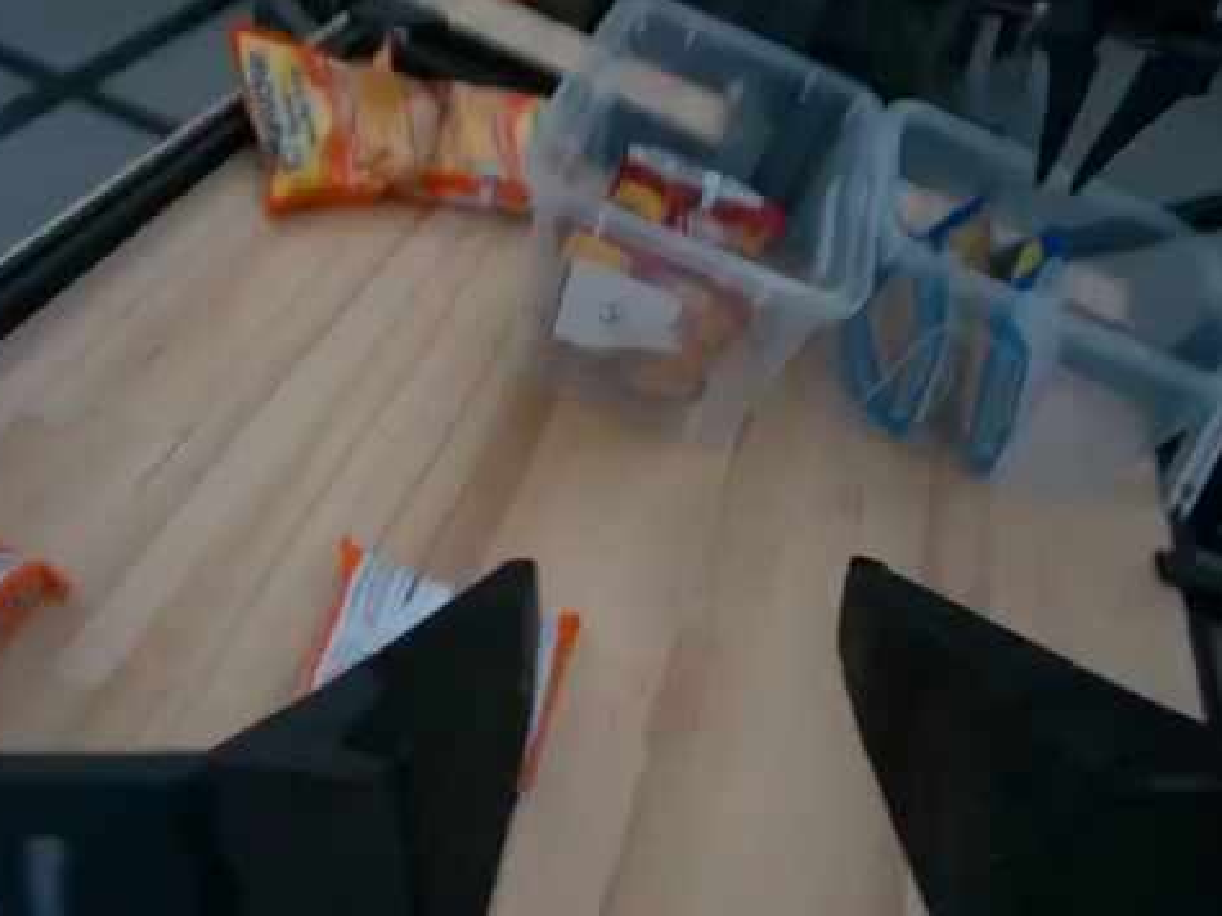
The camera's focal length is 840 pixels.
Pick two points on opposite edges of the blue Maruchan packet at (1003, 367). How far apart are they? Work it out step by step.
Actual size: about 15.4 cm
Endpoints: (962, 450), (1065, 245)
Size in the image = sqrt((1065 - 962)^2 + (450 - 245)^2) = 229 px
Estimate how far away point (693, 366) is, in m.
0.47
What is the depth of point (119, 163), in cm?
176.3
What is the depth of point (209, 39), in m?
2.11
